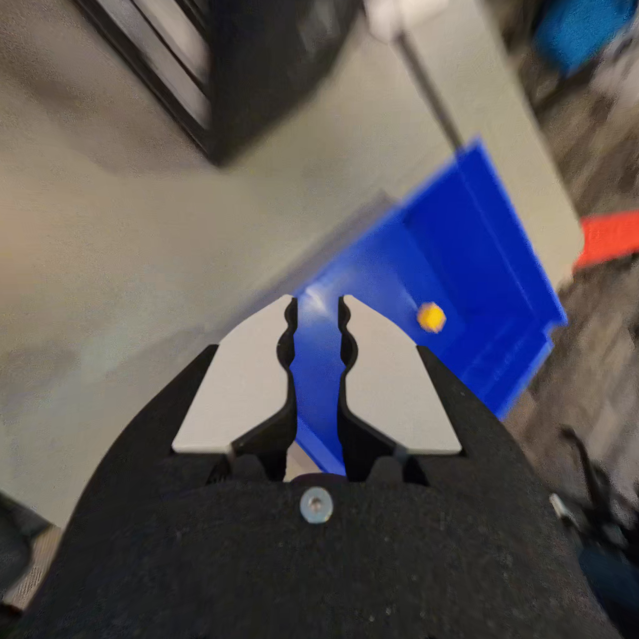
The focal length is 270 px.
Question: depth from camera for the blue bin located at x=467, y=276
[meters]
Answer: The camera is 0.341 m from the blue bin located at x=467, y=276.

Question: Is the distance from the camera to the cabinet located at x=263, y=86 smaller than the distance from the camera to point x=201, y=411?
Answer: No

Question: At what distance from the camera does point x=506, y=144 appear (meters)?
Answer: It's roughly 0.403 m from the lens.

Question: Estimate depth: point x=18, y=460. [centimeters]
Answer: Somewhere near 20.5 cm.

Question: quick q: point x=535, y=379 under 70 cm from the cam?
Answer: No

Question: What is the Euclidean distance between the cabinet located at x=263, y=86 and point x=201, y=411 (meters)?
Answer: About 0.221 m apart.

